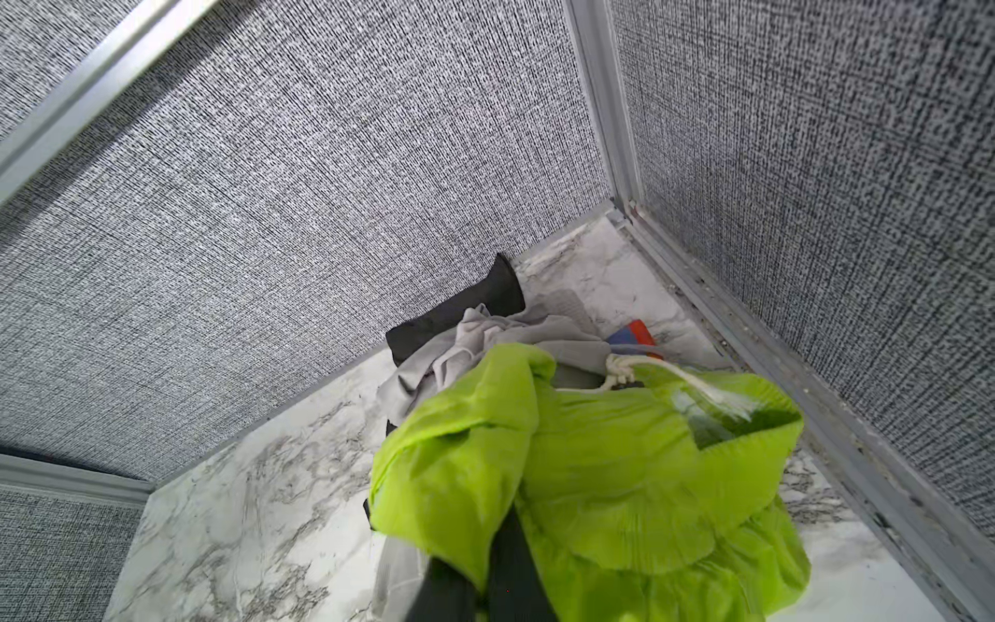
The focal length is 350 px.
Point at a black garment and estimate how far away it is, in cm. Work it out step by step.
Pixel: (499, 290)
Edges: (386, 338), (517, 279)
Size in the image = √((517 − 386)² + (338 − 279)²) = 144 px
Physical size ≈ 25.2 cm
Distance = focal length × physical size / size in the image = 350 × 25.2 / 144 = 61.2 cm
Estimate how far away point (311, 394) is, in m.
0.678
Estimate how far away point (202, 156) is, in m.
0.429
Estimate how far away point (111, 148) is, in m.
0.402
